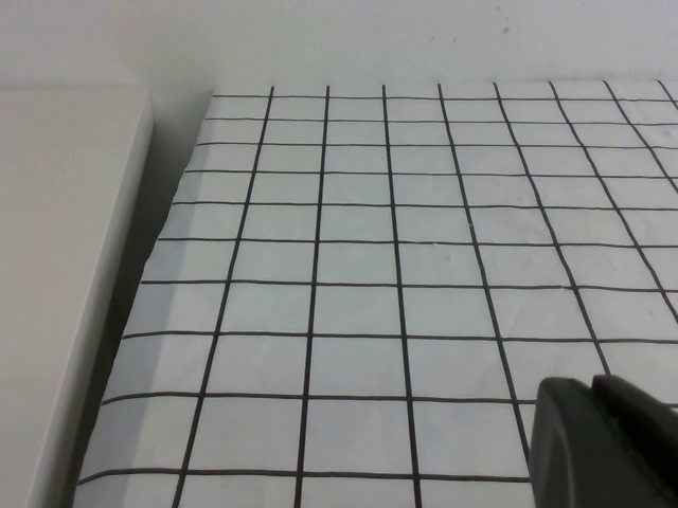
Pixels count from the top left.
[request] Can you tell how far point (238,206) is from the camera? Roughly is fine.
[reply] around 44 cm
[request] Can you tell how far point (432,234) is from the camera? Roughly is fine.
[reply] around 42 cm
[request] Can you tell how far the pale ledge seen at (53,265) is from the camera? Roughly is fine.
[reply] around 39 cm
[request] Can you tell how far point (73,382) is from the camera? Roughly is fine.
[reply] around 33 cm
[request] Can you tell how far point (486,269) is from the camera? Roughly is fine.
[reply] around 39 cm
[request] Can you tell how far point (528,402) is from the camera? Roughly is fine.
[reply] around 31 cm
